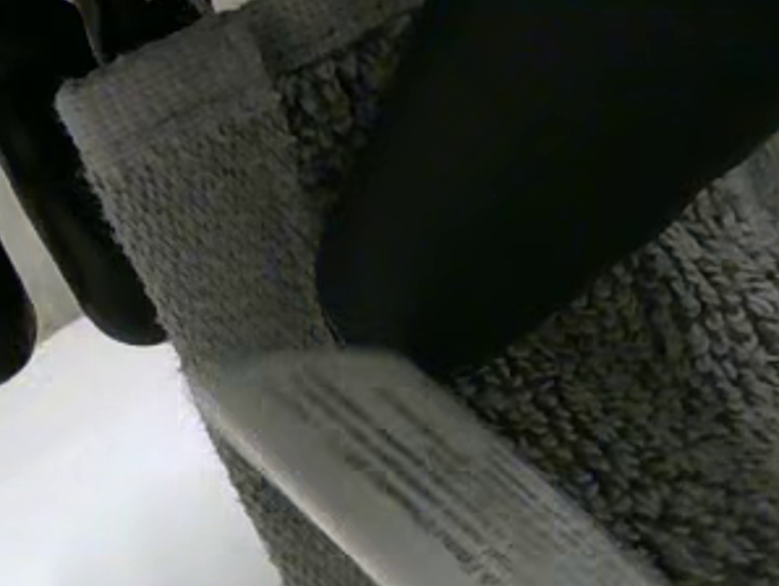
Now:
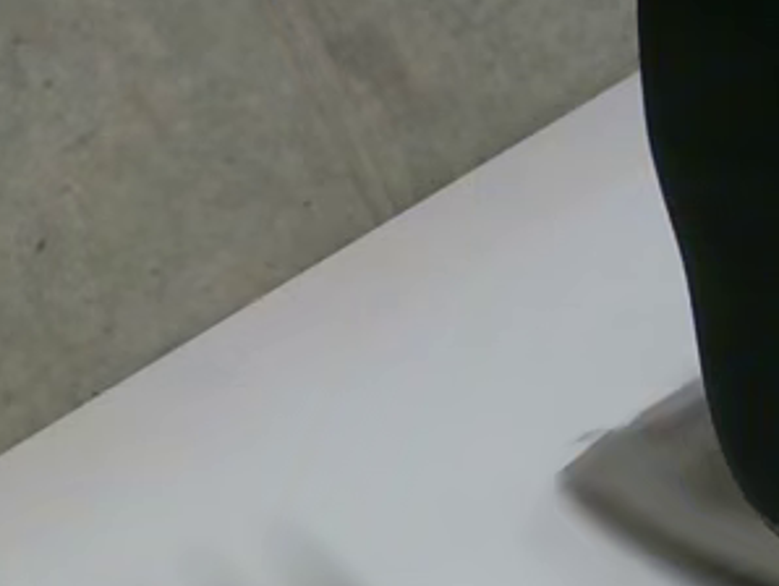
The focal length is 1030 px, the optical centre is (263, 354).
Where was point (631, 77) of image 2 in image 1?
out of view
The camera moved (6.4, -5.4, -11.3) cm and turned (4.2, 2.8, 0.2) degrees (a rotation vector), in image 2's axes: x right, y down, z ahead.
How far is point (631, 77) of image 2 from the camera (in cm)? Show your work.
In image 1: out of view, so can't triangulate
Estimated depth ≈ 71.5 cm
